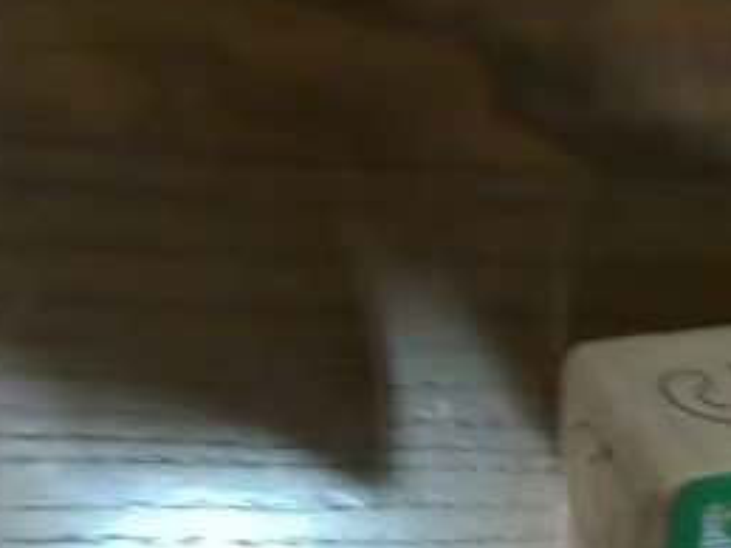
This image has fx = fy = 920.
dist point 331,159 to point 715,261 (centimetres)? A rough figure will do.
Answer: 5 cm
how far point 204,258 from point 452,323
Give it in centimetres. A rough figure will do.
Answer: 3 cm
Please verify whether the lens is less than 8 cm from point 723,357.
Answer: no
